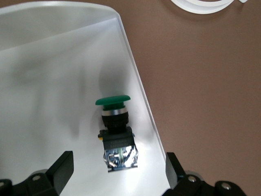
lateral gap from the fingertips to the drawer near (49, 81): Left: 9.0 centimeters
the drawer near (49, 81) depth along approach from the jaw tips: 3.9 centimeters
